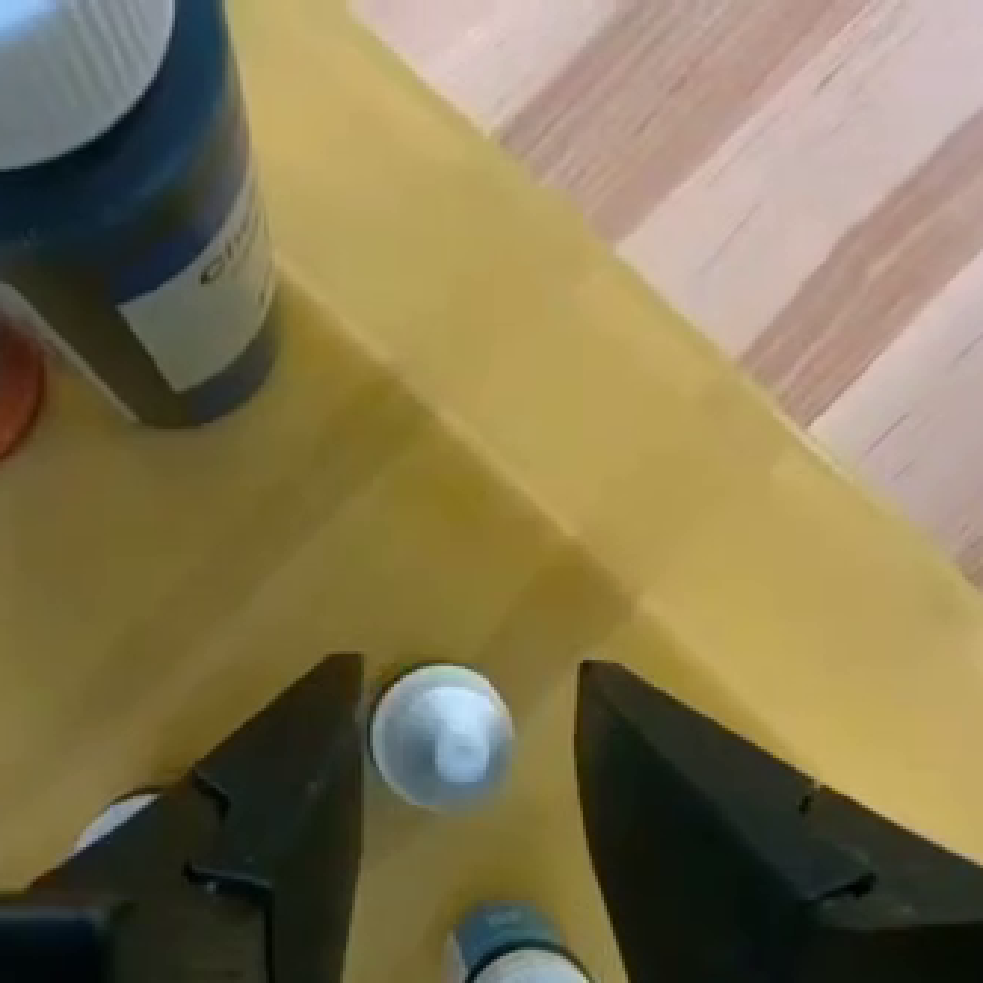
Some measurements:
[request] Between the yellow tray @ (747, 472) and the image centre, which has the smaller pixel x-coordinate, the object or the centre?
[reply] The centre
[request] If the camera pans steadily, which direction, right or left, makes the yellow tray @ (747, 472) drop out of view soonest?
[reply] Left
